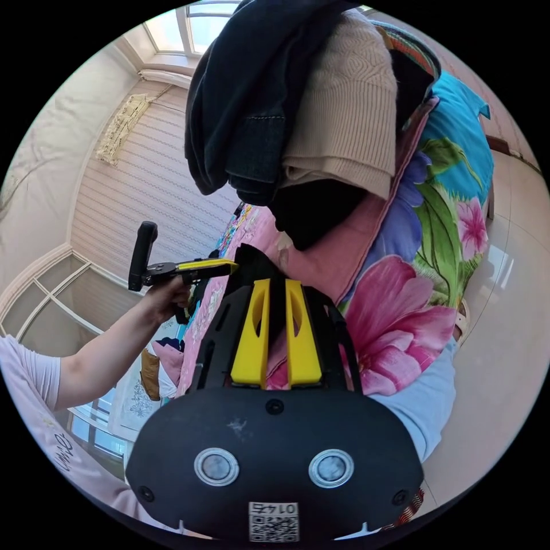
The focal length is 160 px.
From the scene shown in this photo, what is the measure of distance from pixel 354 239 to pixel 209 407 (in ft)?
0.679

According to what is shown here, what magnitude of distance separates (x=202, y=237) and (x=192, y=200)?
59.6cm

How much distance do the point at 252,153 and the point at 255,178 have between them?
2.8cm

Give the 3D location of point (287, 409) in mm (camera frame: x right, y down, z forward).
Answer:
(3, 43, 44)

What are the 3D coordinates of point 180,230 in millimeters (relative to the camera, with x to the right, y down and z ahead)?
(-1523, -802, 2173)

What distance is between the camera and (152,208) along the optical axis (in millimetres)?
1847

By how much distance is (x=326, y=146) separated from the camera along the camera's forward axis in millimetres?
117

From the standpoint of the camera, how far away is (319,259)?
0.754 feet

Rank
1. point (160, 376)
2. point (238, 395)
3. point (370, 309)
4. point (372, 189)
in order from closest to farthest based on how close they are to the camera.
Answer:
point (238, 395) < point (372, 189) < point (370, 309) < point (160, 376)

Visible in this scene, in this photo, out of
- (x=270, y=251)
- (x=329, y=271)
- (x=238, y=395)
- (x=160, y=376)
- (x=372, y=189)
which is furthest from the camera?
(x=160, y=376)

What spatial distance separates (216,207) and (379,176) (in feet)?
8.204

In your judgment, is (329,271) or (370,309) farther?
(329,271)

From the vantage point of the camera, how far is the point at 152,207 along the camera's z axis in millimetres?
1845

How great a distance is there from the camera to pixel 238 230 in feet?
3.346

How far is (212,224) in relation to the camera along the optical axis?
2287 mm

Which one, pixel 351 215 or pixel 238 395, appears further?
pixel 351 215

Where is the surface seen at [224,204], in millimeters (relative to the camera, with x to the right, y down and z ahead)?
(-788, -1150, 2168)

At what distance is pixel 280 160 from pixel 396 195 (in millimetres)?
142

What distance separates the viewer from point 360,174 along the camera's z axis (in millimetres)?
115

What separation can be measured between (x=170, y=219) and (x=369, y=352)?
9.070 feet

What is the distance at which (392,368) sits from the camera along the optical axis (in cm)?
13.6

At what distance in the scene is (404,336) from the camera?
142mm

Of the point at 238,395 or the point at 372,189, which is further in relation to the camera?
the point at 372,189
